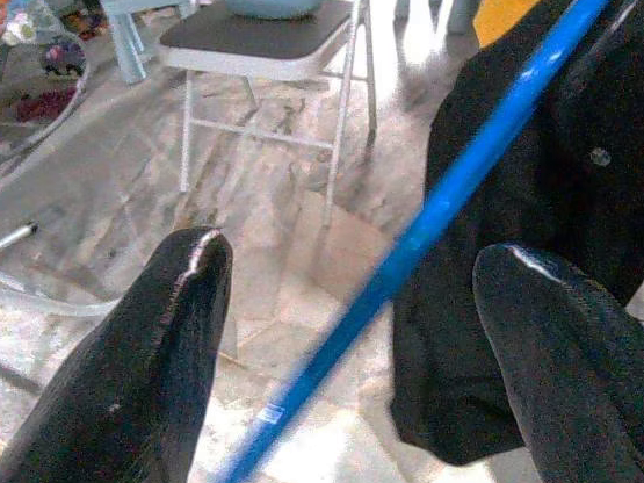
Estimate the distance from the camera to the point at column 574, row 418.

The camera is 6.9 cm from the point at column 574, row 418.

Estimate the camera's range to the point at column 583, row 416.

6.7 cm from the camera.

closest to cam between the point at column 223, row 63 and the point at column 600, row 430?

The point at column 600, row 430.

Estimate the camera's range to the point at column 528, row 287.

I'd say 8.3 cm.

